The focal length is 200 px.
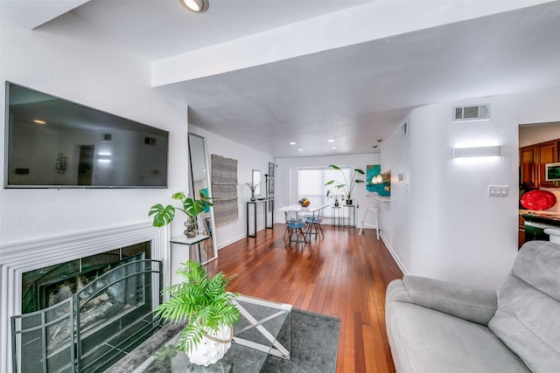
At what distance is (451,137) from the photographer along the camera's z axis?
7.77ft

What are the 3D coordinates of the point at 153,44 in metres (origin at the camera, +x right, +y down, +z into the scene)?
(-1.17, -1.32, 1.84)

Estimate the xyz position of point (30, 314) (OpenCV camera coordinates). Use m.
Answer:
(-1.55, 0.79, 1.23)

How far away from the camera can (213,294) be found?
3.65 ft

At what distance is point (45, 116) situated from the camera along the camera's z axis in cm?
129

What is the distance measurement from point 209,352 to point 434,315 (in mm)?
1397

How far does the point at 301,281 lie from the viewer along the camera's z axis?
280 cm

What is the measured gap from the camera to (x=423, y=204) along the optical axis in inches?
101

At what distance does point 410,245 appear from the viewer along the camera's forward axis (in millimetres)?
2748

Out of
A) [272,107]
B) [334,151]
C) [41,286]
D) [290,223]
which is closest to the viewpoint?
[41,286]

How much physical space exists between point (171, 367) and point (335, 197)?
6.24 metres

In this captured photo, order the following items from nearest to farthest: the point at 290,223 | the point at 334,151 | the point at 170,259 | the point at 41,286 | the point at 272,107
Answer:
1. the point at 41,286
2. the point at 170,259
3. the point at 272,107
4. the point at 290,223
5. the point at 334,151

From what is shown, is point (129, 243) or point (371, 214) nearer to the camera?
point (129, 243)

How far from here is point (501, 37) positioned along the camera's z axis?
1.35 meters

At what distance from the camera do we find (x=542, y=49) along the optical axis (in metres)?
1.48

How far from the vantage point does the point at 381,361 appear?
5.12ft

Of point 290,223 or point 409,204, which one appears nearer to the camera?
point 409,204

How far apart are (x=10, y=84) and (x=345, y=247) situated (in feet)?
15.7

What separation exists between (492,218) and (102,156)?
3944mm

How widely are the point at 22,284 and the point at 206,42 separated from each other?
7.24 feet

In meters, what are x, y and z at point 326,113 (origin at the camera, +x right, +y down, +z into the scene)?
(0.68, -1.05, 2.87)

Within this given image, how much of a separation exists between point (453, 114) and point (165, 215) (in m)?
3.39

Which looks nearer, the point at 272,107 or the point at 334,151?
the point at 272,107
